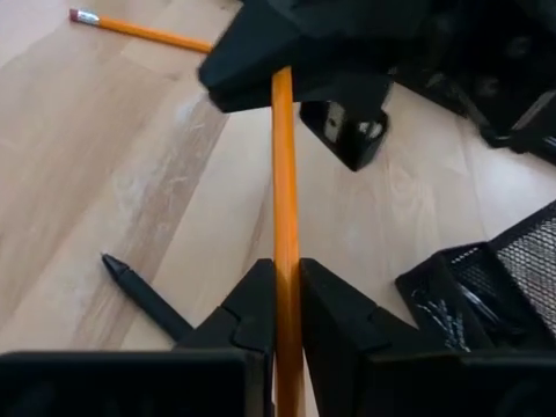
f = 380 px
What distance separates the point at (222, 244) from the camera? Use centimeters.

21

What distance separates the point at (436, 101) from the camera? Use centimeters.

45

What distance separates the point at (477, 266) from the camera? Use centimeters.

25

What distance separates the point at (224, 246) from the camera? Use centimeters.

21

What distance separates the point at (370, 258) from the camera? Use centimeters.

26

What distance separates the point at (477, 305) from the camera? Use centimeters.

23

